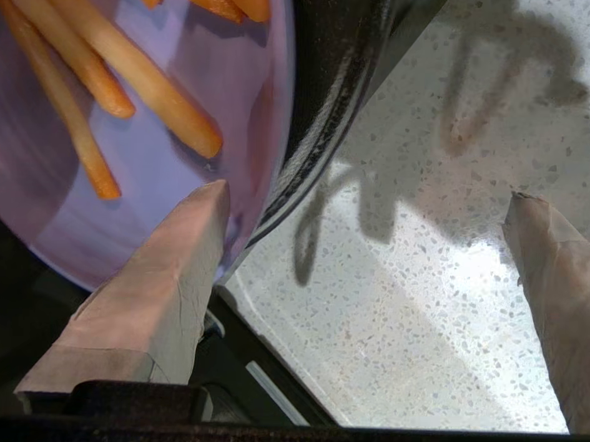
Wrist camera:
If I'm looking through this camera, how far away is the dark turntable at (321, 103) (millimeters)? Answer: 120 millimeters.
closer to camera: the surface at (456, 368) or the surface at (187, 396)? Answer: The surface at (187, 396).
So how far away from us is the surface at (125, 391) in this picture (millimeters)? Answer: 66 millimeters.
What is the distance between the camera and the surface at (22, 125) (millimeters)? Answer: 188 millimeters.
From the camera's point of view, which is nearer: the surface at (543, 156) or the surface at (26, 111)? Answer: The surface at (543, 156).
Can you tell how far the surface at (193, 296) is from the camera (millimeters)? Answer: 97 millimeters.
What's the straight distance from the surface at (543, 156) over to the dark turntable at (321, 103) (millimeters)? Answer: 97 millimeters.
